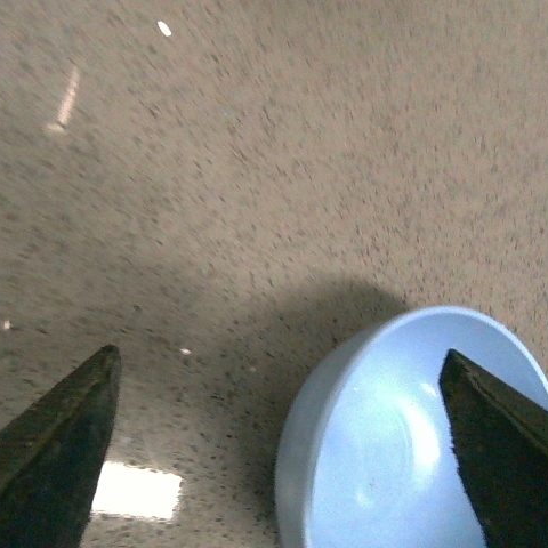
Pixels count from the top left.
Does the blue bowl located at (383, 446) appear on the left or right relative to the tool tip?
Right.
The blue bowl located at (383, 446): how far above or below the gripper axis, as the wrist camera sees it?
4.5 inches down.
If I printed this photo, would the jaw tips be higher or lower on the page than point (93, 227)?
Lower.
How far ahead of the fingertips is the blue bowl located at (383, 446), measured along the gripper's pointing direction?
2.8 inches.
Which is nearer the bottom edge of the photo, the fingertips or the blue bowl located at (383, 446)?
The blue bowl located at (383, 446).
